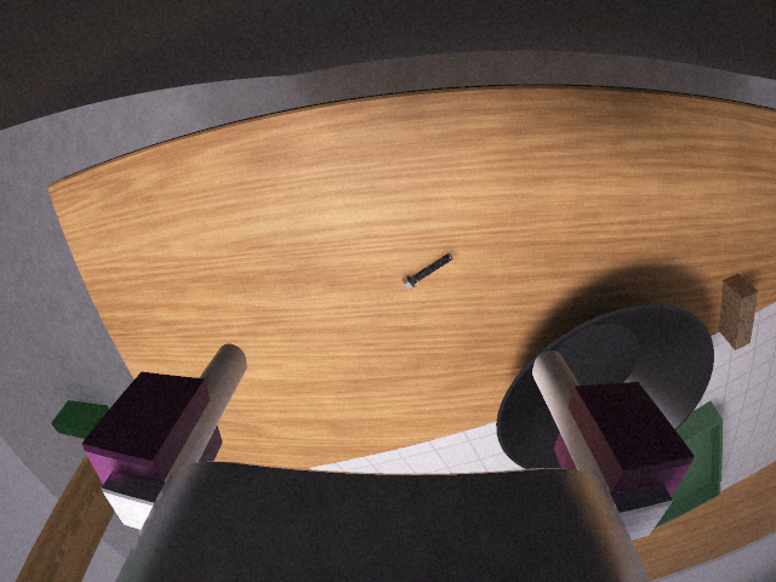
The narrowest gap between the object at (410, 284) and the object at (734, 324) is 24.4 centimeters.
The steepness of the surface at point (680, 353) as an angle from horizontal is 46 deg.
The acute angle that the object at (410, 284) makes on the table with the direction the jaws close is 39 deg.
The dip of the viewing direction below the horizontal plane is 59 deg.
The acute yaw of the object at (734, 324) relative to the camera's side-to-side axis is 66 deg.
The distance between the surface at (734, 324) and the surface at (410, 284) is 28.7 centimeters.
